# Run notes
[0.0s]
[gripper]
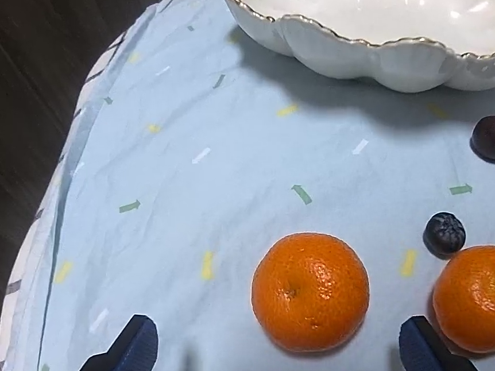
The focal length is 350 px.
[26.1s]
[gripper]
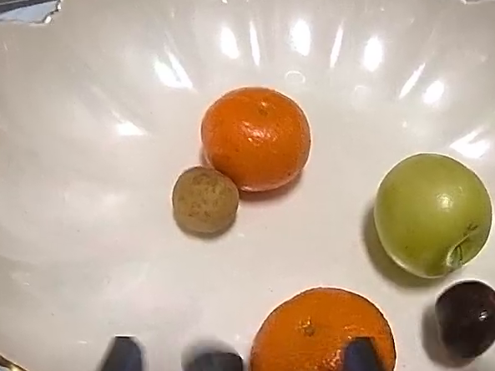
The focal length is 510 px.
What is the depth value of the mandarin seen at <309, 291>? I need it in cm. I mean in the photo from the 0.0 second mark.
12.5 centimetres
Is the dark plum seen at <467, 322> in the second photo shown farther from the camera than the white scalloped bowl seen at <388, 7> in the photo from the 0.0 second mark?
nope
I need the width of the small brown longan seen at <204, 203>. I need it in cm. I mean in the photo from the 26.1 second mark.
2.7 centimetres
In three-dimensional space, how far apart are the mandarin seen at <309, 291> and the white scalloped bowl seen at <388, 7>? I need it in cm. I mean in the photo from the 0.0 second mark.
29.1 centimetres
